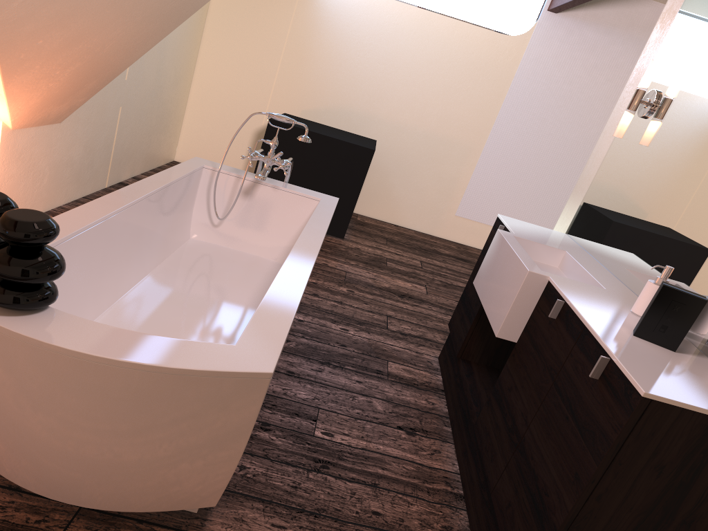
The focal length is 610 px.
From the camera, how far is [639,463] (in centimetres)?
142

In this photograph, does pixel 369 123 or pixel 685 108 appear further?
pixel 369 123

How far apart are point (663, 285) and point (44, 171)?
3340 mm

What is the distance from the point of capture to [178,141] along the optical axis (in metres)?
5.98

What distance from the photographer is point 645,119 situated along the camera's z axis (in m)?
2.65

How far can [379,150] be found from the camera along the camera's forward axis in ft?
19.5

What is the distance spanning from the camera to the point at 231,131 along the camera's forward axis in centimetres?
593

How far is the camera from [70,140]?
378cm

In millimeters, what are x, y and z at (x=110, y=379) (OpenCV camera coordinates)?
(-501, 185, 1264)

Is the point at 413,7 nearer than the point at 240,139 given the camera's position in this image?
Yes

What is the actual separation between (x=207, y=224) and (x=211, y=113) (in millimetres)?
3085

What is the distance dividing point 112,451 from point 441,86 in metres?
5.04

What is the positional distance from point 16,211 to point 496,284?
171 cm

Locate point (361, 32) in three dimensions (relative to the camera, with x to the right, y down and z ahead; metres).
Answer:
(0.07, -2.35, 5.59)

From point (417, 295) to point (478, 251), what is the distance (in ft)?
6.73

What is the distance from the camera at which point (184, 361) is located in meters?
1.30

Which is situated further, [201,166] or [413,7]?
[413,7]

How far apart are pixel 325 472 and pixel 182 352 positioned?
1041 mm

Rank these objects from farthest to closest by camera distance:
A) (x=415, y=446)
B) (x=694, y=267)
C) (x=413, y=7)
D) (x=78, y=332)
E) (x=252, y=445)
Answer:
(x=413, y=7), (x=415, y=446), (x=252, y=445), (x=694, y=267), (x=78, y=332)

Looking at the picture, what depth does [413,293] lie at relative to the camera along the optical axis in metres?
4.31

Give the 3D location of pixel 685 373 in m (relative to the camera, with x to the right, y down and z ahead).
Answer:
(0.83, 0.21, 1.54)

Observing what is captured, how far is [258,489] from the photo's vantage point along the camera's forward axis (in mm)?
2014

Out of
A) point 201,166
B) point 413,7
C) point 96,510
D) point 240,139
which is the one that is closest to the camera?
point 96,510
